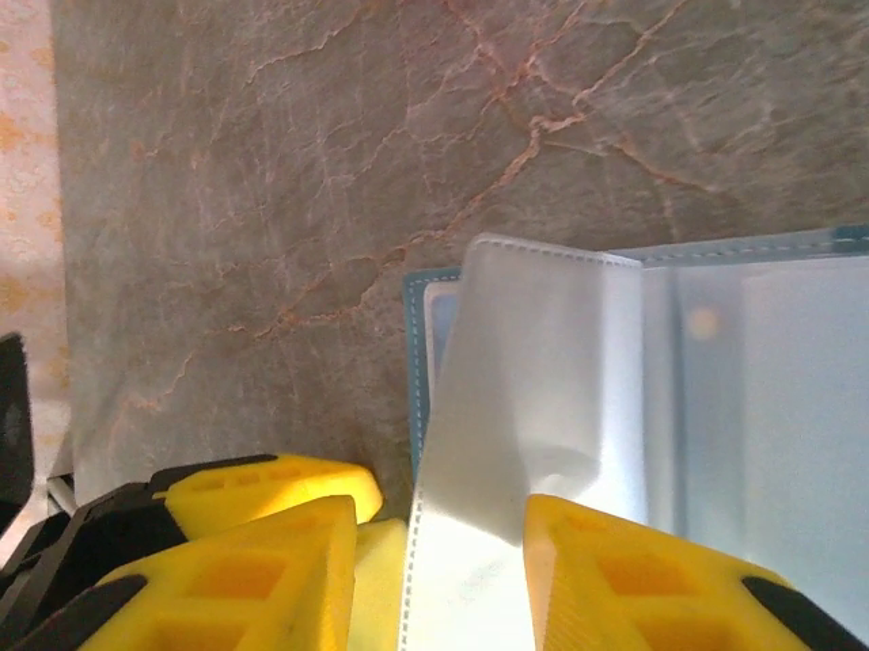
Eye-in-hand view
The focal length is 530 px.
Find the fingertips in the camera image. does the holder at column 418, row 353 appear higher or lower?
The holder at column 418, row 353 is higher in the camera image.

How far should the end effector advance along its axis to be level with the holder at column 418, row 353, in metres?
0.072 m ahead.

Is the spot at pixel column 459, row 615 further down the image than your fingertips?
Yes.

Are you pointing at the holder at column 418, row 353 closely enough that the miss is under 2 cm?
yes

